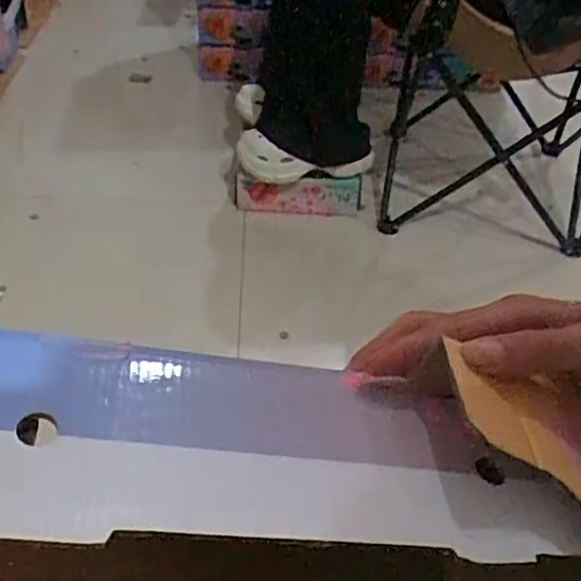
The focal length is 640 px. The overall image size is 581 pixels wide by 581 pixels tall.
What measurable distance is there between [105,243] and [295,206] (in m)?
0.388

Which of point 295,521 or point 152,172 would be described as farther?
point 152,172

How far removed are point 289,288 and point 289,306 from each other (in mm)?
63

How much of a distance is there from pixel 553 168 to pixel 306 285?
2.113 ft

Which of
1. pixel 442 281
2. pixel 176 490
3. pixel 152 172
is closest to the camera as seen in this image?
pixel 176 490

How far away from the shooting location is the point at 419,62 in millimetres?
1301

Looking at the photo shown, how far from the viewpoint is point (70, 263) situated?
1.290 meters

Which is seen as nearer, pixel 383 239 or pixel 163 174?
pixel 383 239

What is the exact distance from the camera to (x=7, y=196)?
3.905 feet

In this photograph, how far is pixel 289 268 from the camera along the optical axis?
1224mm

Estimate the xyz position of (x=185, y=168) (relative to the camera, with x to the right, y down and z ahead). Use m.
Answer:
(-0.234, -0.272, 1.413)

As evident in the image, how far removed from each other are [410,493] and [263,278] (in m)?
0.945

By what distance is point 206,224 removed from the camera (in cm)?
132.2

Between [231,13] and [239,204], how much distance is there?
1.625ft

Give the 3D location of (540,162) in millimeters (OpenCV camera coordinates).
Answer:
(549, -281, 1400)

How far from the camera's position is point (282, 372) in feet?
1.015

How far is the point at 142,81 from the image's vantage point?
5.657 feet

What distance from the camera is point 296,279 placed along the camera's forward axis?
1207 mm

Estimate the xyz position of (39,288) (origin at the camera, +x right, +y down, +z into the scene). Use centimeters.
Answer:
(-50.6, -0.3, 128.8)

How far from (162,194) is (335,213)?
0.342 meters

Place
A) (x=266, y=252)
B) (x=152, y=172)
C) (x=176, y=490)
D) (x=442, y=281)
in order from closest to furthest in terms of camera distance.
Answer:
(x=176, y=490)
(x=442, y=281)
(x=266, y=252)
(x=152, y=172)

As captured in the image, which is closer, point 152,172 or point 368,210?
point 368,210

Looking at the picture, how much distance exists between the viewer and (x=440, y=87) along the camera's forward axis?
1.403m
